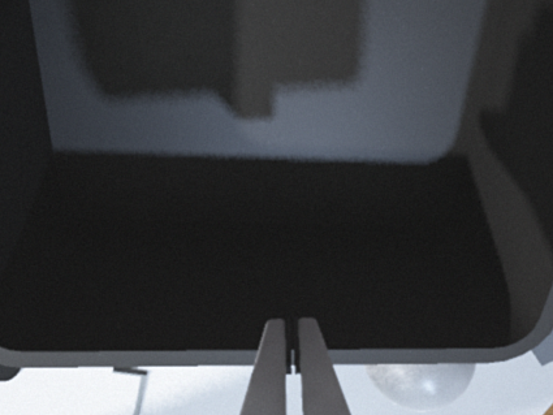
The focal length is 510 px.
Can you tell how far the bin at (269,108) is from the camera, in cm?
22.1
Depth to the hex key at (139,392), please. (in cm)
29.9
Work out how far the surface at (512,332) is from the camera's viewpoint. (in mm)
183
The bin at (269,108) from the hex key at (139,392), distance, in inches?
7.2
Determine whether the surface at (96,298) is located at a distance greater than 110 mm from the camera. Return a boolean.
true
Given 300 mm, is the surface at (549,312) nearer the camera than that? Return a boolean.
true
